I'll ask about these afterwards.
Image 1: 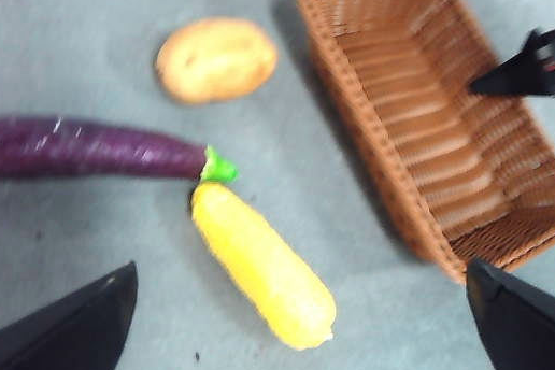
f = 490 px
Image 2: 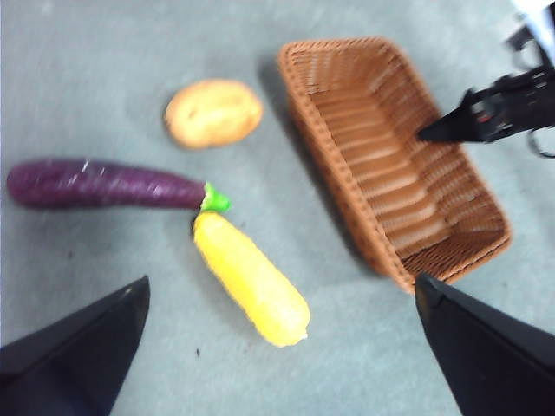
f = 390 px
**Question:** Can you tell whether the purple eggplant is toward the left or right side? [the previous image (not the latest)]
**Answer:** left

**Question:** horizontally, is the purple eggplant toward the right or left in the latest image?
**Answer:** left

